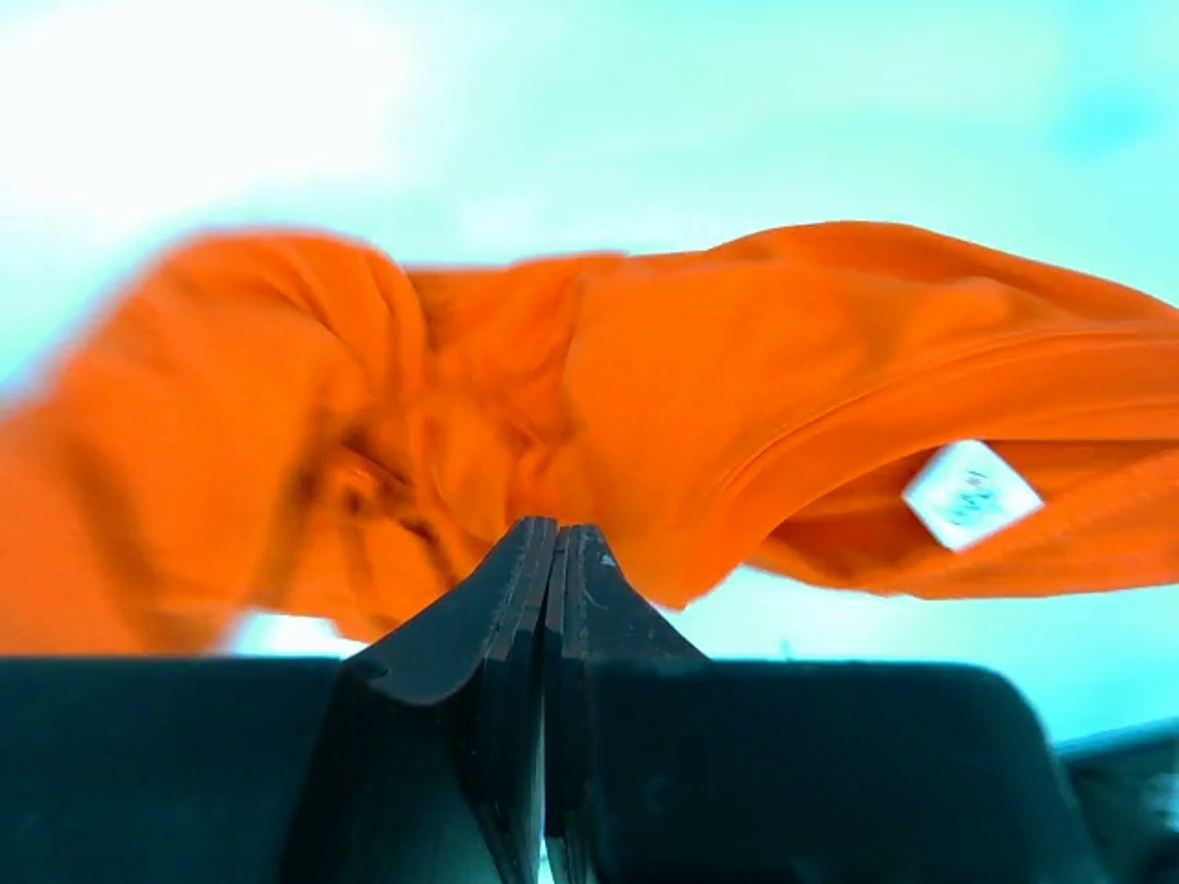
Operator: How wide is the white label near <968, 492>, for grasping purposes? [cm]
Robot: 2.7 centimetres
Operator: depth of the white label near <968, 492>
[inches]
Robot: 7.8 inches
